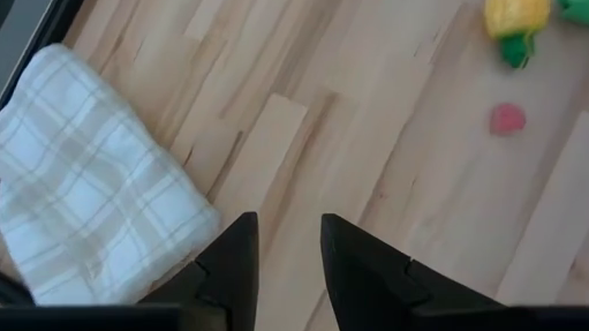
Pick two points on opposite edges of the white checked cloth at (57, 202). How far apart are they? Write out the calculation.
Physical span: about 18.2 cm
Opposite edges: (7, 244), (146, 130)
Span in the image = sqrt((146 - 7)^2 + (244 - 130)^2) = 180 px
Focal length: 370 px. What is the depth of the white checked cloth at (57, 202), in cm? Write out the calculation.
Distance from the camera = focal length * physical span / span in the image = 370 * 18.2 / 180 = 37.4 cm
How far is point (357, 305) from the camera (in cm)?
7.8
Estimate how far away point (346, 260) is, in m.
0.083
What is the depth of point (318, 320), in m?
0.360
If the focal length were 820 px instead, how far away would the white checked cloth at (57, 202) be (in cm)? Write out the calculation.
Distance from the camera = focal length * physical span / span in the image = 820 * 18.2 / 180 = 82.9 cm
